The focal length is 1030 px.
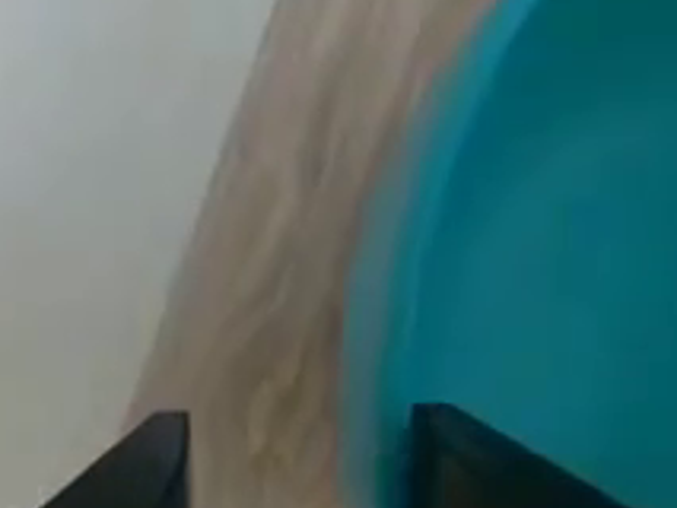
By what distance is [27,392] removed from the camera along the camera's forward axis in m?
0.161

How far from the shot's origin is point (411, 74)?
183 mm

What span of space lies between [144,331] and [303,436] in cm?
3.3

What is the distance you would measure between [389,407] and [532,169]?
71 millimetres

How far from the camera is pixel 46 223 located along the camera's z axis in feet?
0.533

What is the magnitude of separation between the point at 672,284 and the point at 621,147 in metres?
0.025

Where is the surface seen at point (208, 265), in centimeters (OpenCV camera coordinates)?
(-2.2, 0.2, 17.1)

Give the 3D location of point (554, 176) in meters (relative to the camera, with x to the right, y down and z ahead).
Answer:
(0.034, -0.012, 0.170)

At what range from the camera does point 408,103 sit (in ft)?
0.601

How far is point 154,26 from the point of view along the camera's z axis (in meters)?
0.168

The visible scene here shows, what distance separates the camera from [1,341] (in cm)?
16.0

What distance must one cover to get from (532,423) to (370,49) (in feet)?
0.225

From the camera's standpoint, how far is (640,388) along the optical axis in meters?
0.179

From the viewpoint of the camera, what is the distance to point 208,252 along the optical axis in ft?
0.562

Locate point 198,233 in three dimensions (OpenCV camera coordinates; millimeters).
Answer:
(-24, -3, 171)

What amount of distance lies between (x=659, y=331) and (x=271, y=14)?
0.276ft

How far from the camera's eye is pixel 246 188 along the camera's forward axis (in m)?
0.173
